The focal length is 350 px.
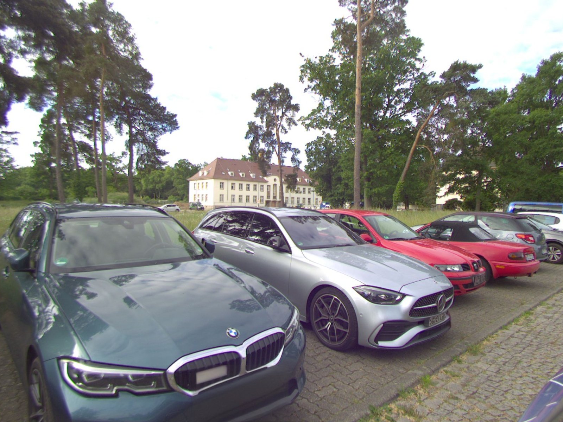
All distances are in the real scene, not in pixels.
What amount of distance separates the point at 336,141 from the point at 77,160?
52.3 meters

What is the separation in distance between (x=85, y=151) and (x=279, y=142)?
94.3 feet

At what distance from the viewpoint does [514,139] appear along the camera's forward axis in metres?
50.4

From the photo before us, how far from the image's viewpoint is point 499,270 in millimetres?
6864

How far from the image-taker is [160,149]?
46.9m

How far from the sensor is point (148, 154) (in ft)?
147

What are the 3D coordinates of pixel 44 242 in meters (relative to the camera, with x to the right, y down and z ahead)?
(-1.99, 0.25, 2.93)

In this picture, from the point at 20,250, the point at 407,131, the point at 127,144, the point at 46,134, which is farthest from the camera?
the point at 407,131

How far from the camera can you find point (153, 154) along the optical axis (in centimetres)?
4623

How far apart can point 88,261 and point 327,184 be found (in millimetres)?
74156

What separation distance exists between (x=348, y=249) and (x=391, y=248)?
1.01 metres

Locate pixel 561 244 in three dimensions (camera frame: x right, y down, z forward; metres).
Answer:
(8.37, 0.96, 10.48)

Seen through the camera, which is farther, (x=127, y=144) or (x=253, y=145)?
(x=253, y=145)

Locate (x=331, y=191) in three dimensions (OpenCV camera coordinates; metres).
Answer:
(10.74, -4.00, 75.14)

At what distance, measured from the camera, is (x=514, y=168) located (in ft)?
176

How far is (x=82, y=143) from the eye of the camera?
1826 inches

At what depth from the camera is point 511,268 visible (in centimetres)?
677

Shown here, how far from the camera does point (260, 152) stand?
58649mm

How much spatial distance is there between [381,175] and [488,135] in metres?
18.7

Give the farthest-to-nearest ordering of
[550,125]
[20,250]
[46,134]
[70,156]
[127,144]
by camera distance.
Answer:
[550,125]
[70,156]
[46,134]
[127,144]
[20,250]

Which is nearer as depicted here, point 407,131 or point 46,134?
point 46,134

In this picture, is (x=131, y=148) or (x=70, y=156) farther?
(x=70, y=156)

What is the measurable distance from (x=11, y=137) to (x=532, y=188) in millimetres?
75872
